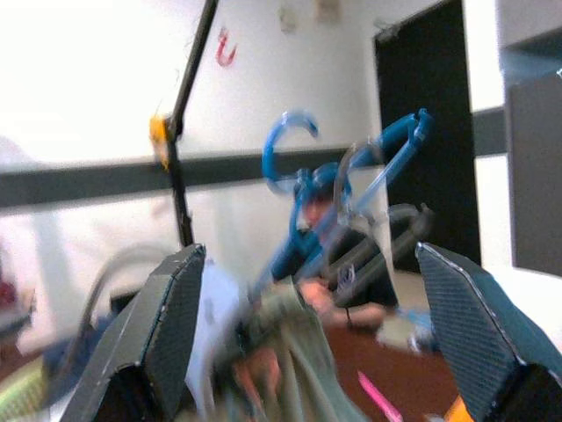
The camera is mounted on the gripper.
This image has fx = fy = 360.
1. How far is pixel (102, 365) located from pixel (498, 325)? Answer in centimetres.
Approx. 7.9 cm
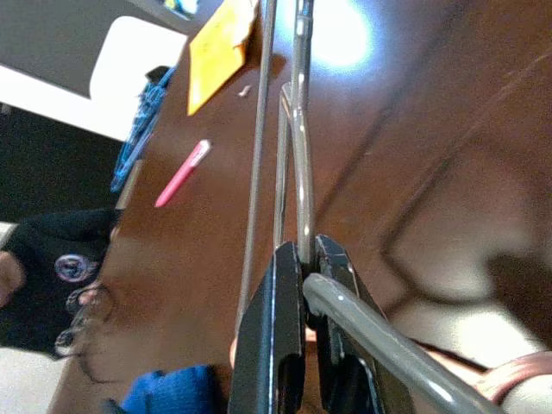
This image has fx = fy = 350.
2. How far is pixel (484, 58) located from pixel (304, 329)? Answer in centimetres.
Approx. 15.3 cm
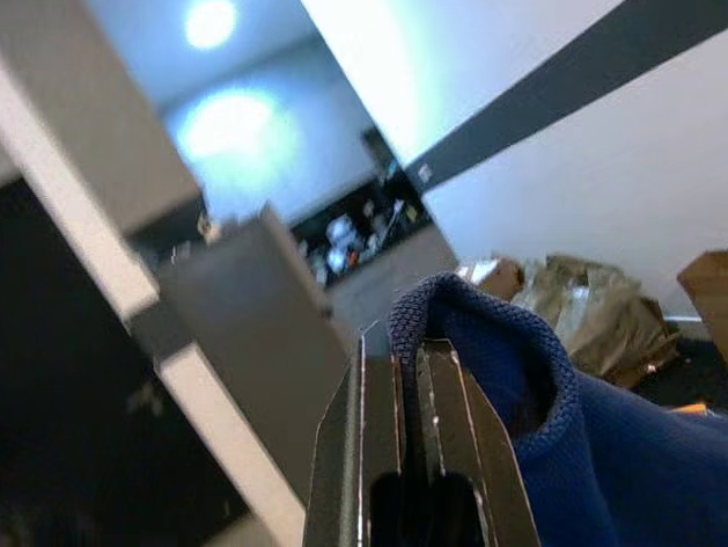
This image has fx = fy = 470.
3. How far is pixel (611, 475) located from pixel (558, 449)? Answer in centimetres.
Approx. 2.4 cm
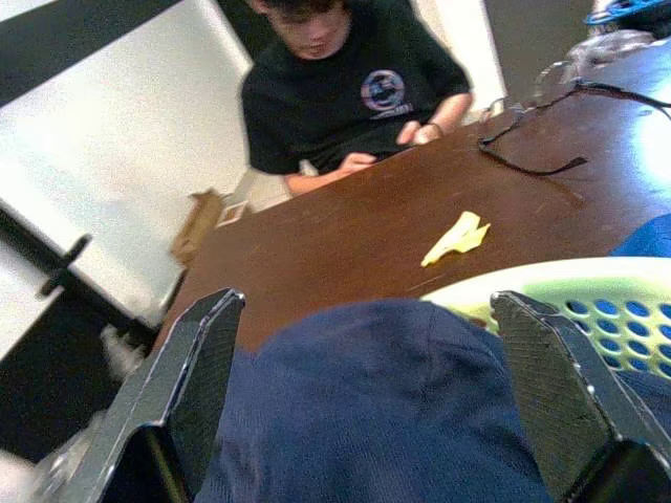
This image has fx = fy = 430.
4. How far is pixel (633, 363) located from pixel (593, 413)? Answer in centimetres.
Approx. 16.3 cm
